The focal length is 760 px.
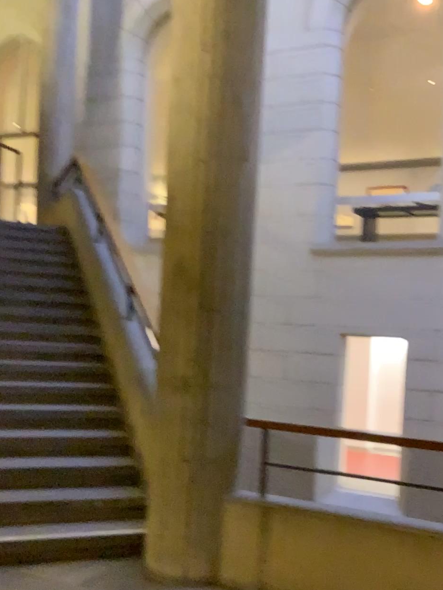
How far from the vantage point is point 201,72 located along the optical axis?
4299 mm

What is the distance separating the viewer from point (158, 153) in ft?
14.4

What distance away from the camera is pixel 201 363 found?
4.23 meters

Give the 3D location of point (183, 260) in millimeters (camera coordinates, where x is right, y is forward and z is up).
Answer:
(-210, 4238, 187)

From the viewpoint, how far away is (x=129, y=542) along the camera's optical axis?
465cm

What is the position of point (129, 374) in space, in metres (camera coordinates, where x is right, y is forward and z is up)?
(-0.55, 4.59, -0.48)

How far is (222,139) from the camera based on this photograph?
171 inches

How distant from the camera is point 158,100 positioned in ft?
14.5

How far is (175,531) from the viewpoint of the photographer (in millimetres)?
4195

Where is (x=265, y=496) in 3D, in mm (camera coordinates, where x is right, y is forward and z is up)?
(241, 4146, -1112)

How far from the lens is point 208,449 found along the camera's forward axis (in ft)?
13.9

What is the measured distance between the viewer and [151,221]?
443 cm
